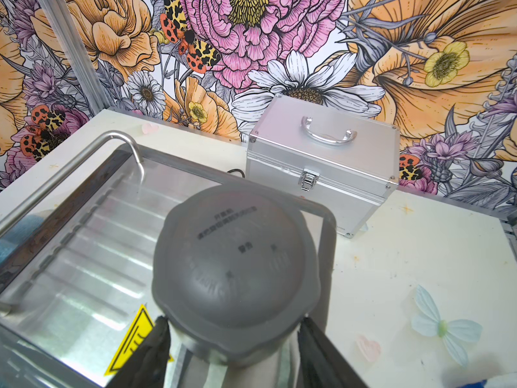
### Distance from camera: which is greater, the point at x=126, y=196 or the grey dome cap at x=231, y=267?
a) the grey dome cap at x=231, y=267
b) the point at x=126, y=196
b

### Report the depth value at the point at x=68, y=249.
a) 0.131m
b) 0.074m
a

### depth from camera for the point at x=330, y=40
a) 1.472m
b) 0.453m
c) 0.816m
b

